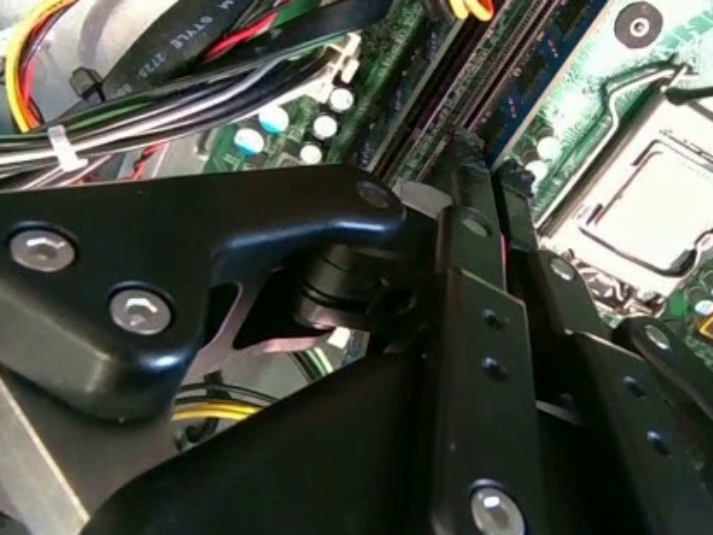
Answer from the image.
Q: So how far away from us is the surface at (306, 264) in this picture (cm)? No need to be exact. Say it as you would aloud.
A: eleven centimetres
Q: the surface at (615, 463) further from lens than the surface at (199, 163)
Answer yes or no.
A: no
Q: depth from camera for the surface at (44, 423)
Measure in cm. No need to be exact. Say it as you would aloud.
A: seven centimetres
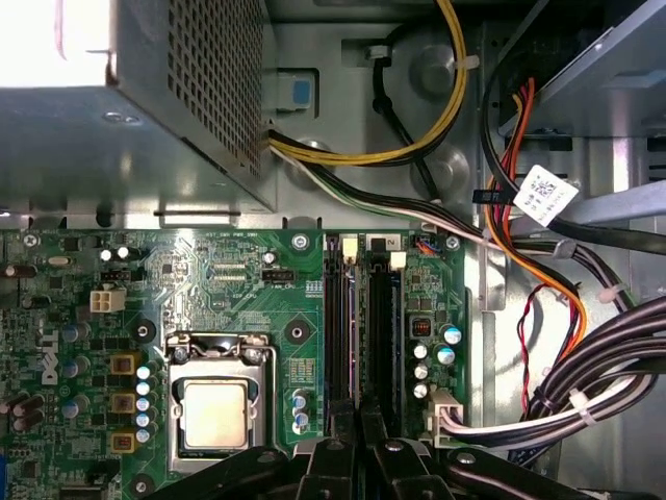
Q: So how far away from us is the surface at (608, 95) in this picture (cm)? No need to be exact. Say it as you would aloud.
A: fifteen centimetres
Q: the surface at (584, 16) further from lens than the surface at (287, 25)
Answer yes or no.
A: no
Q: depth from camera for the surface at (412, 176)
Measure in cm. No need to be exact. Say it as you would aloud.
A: twenty centimetres
